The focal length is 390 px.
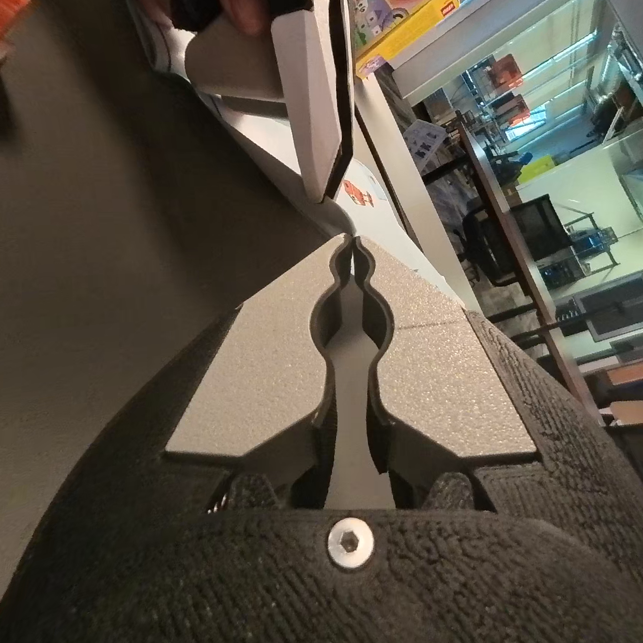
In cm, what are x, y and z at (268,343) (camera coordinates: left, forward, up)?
(1.1, 9.0, -0.4)

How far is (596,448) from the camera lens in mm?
65

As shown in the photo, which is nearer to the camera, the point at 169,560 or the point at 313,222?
the point at 169,560

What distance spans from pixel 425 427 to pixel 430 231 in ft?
1.423

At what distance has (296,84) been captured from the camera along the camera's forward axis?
0.423ft

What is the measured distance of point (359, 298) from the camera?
0.838 feet

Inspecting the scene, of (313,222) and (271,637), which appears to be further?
(313,222)

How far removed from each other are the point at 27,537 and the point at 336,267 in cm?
9.5

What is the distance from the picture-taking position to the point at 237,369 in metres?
0.084

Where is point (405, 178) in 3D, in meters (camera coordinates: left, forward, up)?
(-0.109, 0.464, 0.184)

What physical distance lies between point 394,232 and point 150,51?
0.217 meters

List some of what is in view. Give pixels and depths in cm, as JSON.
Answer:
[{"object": "page", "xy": [372, 215], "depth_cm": 27.6}]

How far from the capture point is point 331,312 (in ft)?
0.343

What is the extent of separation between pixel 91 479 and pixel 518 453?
69 millimetres

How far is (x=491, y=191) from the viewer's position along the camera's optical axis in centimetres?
199.8

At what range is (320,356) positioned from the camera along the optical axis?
8.5 cm

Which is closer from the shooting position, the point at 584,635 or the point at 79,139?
the point at 584,635

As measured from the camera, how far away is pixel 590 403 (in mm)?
2183
